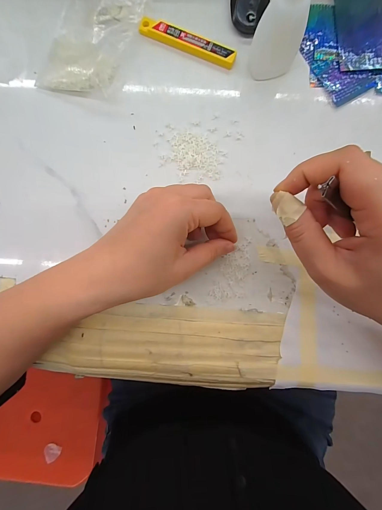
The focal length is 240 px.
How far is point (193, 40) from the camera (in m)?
0.239
